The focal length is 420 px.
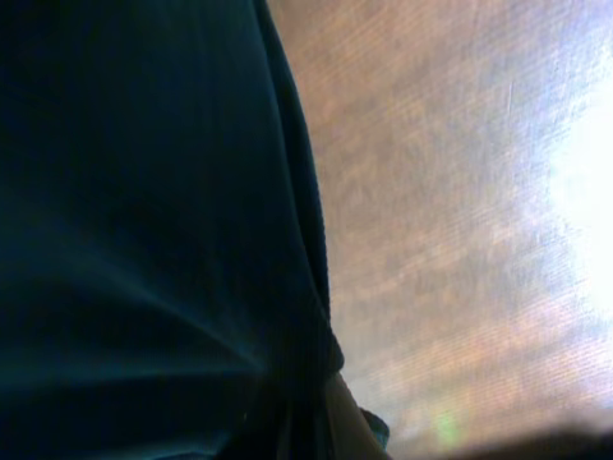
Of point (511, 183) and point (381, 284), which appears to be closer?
point (511, 183)

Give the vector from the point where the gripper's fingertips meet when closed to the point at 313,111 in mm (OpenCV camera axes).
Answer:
(4, -85, 83)

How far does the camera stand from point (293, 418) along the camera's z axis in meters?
0.068

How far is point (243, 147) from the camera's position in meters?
0.174

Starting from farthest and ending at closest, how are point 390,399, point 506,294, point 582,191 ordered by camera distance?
point 390,399 > point 506,294 > point 582,191

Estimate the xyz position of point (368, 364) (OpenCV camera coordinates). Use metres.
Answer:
(0.034, 0.075, 0.230)

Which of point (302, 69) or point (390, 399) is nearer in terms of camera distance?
point (302, 69)

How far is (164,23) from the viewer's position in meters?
0.175

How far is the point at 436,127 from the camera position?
0.171m

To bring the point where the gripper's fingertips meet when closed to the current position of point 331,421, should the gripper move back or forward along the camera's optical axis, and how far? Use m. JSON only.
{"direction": "back", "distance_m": 0.031}

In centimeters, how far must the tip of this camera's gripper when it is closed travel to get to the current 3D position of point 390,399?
16.3

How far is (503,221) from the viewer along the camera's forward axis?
181 millimetres

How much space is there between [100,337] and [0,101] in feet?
0.434

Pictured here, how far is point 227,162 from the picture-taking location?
0.178 metres

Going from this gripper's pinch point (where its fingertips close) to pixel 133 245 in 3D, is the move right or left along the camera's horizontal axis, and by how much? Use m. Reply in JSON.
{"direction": "left", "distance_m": 0.083}

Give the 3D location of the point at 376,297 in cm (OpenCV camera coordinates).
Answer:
(3.5, 3.4, 21.1)

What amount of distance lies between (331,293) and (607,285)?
0.410ft

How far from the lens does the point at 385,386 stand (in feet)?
0.768

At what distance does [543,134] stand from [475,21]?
0.169 feet

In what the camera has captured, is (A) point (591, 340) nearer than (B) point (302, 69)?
No

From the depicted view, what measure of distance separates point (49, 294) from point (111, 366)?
0.169 ft

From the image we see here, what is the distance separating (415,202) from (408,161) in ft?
0.063

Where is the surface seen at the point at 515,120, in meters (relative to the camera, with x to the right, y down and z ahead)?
(0.082, -0.043, 0.163)

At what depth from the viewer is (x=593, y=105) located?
15.6 cm

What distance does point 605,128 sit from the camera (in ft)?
0.519

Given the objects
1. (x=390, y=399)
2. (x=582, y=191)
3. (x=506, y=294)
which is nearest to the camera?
(x=582, y=191)

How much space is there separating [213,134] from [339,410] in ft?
0.460
